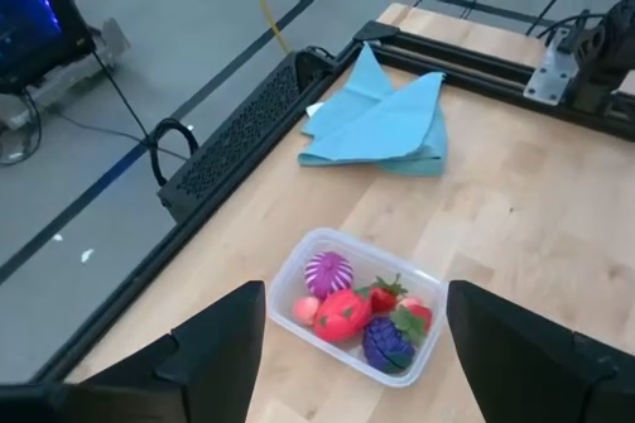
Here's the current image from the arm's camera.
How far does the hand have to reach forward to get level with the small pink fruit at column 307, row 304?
292 millimeters
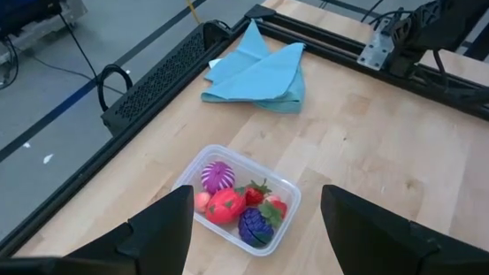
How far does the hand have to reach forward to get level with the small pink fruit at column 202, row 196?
296 millimeters
